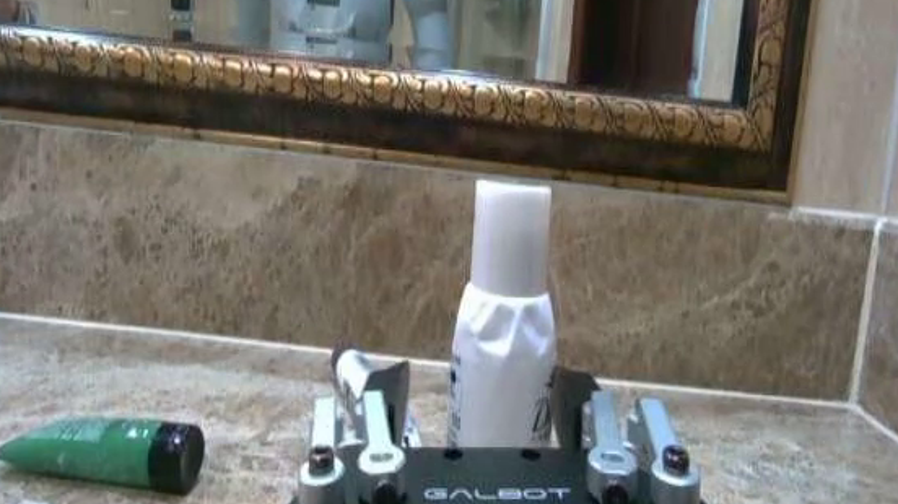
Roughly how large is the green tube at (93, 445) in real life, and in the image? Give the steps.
Physical size ≈ 9.2 cm
Edges: (21, 435), (200, 462)
Size in the image = √((200 − 21)² + (462 − 435)²) = 181 px
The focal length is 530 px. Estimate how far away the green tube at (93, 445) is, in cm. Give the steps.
Distance = focal length × physical size / size in the image = 530 × 9.2 / 181 = 26.9 cm
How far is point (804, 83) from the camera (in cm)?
42.5
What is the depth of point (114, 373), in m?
0.372
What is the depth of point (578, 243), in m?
0.433
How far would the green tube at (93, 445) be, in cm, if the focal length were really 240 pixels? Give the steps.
Distance = focal length × physical size / size in the image = 240 × 9.2 / 181 = 12.2 cm
